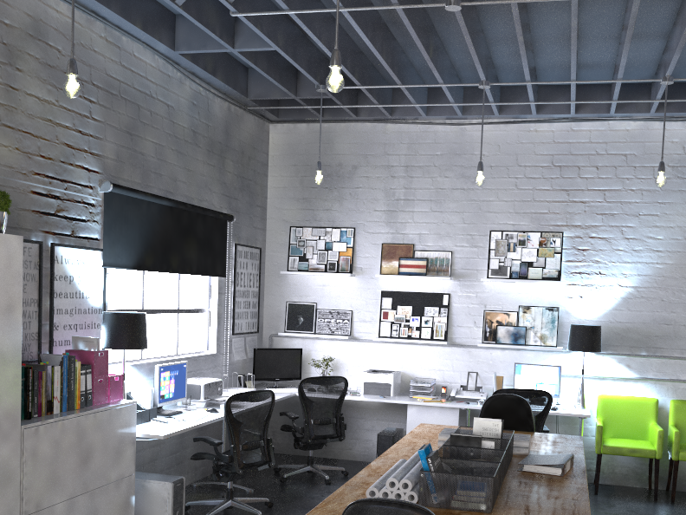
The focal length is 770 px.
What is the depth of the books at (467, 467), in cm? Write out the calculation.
Edges: (443, 464), (496, 469)
Real size ≈ 25.8 cm
Apparent size = √((496 − 443)² + (469 − 464)²) = 53 px
Depth = focal length × real size / apparent size = 770 × 25.8 / 53 = 374.8 cm
